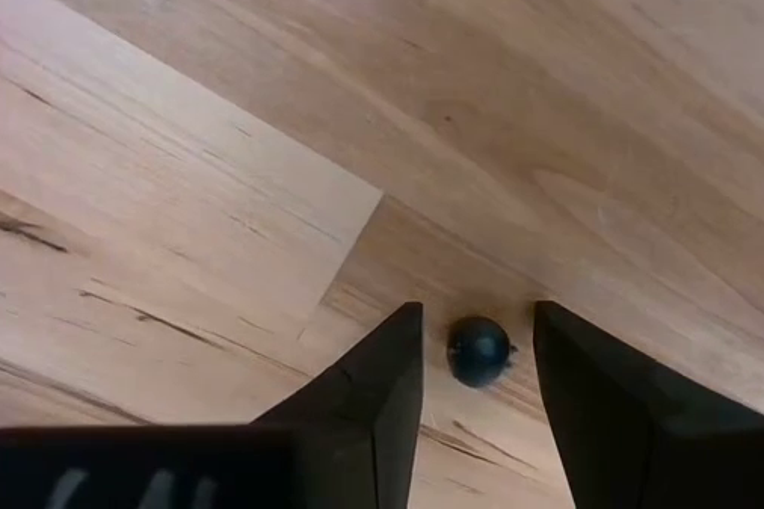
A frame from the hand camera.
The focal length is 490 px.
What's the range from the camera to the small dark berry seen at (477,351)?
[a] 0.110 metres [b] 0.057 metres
[a] 0.110 metres
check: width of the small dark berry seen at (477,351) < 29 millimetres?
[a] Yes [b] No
[a] Yes
